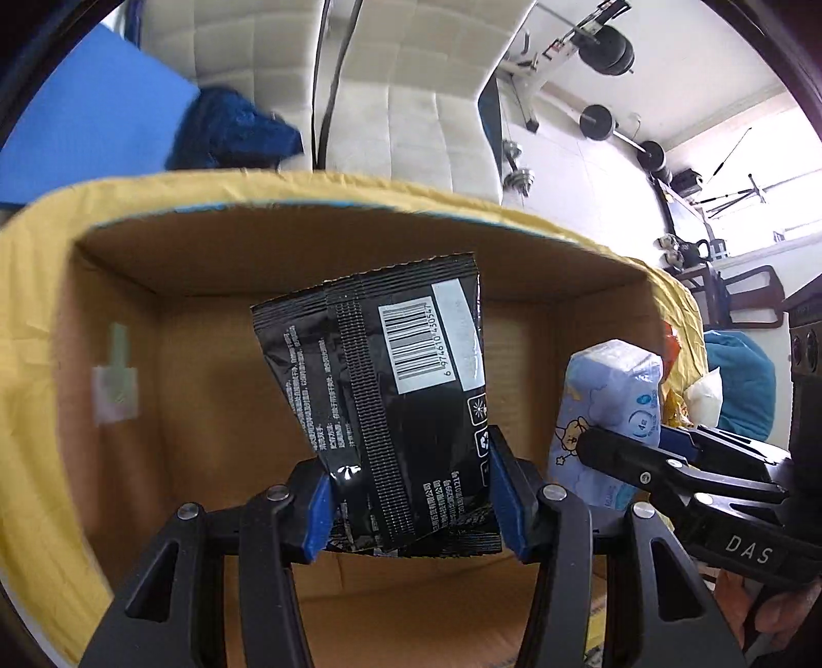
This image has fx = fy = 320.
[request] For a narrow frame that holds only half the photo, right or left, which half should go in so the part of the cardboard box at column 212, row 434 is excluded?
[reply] right
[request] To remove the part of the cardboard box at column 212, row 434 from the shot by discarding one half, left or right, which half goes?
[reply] left
